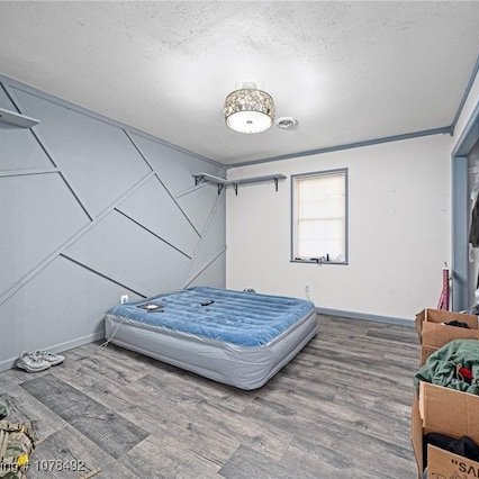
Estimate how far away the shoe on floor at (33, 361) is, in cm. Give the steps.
Edge pixels: (15, 364), (51, 364)
Real span ≈ 31.2 cm
Span in pixels = 51 - 15 = 36 px
Focal length ≈ 260 px
Depth = focal length × real span / span in pixels = 260 × 31.2 / 36 = 225.3 cm
